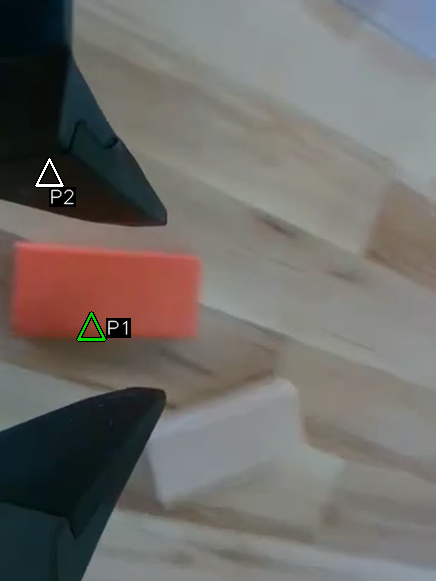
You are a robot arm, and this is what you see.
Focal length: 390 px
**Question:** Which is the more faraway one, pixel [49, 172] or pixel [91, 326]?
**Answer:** pixel [91, 326]

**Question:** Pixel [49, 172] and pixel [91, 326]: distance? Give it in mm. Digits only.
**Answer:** 75

